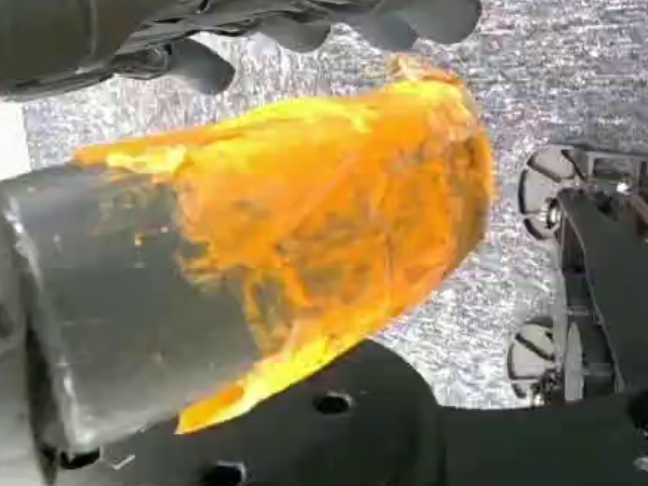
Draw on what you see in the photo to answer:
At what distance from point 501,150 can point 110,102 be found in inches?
24.73

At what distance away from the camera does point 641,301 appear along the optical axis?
30.8cm

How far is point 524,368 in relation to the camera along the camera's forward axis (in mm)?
661

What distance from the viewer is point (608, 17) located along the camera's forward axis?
1.700ft

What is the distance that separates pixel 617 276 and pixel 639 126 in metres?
0.247

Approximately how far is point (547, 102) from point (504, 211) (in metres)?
0.114

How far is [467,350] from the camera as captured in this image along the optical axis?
2.318ft

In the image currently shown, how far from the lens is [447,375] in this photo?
73.4 cm

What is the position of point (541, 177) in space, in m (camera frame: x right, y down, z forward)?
(0.198, -0.060, 0.581)

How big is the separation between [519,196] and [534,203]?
0.020 m

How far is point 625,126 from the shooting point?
0.535 meters

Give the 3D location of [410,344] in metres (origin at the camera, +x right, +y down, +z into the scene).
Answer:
(0.101, 0.119, 0.754)

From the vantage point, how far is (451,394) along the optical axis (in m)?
0.739

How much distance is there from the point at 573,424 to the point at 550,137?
0.417m

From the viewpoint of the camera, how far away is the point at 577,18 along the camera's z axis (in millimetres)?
534

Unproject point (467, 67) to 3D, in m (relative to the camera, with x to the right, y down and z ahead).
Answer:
(0.137, -0.169, 0.606)

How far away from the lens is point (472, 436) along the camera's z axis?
0.205 m
